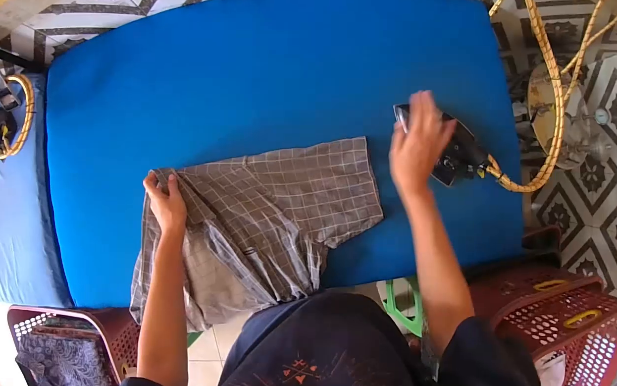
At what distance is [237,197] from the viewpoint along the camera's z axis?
0.59 meters

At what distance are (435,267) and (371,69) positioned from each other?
0.43m

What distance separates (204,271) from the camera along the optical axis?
0.57 m

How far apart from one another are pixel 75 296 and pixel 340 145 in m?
0.75

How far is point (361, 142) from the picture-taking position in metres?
0.60

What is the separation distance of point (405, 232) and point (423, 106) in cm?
23.1

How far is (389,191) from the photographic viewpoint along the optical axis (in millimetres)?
611

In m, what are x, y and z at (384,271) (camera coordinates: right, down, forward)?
(0.138, 0.140, 0.527)

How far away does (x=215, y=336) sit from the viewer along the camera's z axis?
134.5cm

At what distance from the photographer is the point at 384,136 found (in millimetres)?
618

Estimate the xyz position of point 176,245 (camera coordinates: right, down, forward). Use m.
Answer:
(-0.216, 0.084, 0.462)

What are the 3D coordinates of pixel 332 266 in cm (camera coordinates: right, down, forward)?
(4.9, 14.5, 59.7)

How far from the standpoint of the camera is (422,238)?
445 millimetres

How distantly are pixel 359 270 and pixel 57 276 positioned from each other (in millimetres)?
762

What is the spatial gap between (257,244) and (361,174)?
0.813 ft

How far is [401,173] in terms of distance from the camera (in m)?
0.50

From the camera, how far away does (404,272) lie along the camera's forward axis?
0.50 metres
